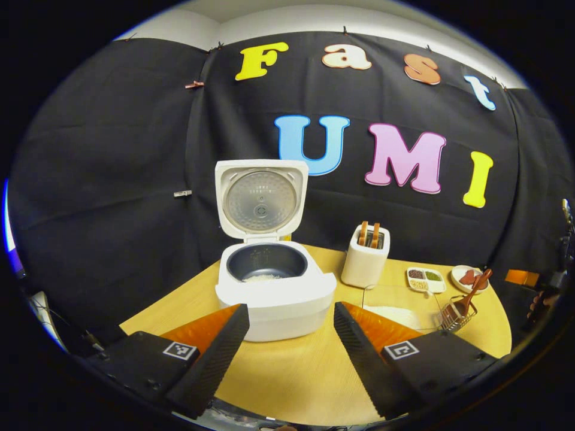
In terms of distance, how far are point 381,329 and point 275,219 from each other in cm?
46.3

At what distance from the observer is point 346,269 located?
21.64 inches

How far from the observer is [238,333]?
0.111m

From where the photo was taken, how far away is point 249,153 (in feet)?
2.721

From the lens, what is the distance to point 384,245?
497 millimetres

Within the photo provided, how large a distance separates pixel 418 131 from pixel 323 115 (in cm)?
40.3

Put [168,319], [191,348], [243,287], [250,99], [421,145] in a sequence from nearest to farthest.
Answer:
1. [191,348]
2. [243,287]
3. [168,319]
4. [421,145]
5. [250,99]

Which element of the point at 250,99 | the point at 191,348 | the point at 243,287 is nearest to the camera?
the point at 191,348

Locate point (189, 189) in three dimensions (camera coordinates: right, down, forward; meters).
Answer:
(-0.526, -0.162, 0.928)

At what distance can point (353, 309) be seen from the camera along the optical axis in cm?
12.3

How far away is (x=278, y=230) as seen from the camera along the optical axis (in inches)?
21.75

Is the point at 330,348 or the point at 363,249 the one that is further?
the point at 363,249

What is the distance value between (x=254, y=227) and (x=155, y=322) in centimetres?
42.8

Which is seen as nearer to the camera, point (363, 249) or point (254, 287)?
point (254, 287)

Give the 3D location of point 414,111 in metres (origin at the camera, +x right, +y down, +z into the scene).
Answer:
(0.518, -0.489, 0.541)

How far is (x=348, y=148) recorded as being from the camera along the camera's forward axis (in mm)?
689

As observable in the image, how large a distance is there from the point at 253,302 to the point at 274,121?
0.792 m

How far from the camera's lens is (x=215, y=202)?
953mm

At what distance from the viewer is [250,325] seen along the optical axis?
28.3 centimetres

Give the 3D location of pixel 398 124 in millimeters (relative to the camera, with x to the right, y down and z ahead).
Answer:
(438, -418, 589)

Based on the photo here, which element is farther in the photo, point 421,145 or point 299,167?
point 421,145

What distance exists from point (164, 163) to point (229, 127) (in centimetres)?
38.0

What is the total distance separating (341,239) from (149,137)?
103.5 cm
